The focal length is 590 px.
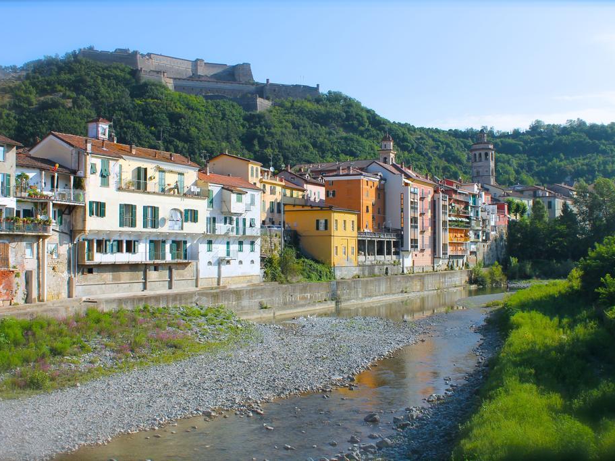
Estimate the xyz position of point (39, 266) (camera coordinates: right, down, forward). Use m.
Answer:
(-13.31, 1.78, 29.52)

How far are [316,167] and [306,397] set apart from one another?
5752 cm

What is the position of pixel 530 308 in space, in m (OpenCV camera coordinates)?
(13.99, 4.87, 36.76)

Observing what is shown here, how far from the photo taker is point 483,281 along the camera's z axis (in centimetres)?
7156

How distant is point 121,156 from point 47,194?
516 cm

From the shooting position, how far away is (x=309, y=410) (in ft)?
66.4

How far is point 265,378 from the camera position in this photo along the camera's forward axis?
23.7 meters

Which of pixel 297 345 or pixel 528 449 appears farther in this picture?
pixel 297 345

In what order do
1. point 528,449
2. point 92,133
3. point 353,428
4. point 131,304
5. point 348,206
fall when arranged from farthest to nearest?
point 348,206 → point 92,133 → point 131,304 → point 353,428 → point 528,449

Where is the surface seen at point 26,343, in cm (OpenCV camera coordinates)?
(-1098, 441, 2326)

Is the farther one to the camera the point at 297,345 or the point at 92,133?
the point at 92,133

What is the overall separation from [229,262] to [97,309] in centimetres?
1475

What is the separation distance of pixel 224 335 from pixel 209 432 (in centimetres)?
1285

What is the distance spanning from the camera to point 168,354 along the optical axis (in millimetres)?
26098

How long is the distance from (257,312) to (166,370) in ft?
50.5

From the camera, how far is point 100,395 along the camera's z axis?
2038 cm

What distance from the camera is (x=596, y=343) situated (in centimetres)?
2324

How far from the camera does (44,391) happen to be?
20336mm

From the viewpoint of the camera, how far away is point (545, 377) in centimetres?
1893

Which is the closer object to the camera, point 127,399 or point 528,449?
point 528,449

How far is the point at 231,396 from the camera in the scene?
21.2m

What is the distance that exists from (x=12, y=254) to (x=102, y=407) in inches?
489

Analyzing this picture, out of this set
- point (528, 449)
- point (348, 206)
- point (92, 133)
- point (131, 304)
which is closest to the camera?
point (528, 449)
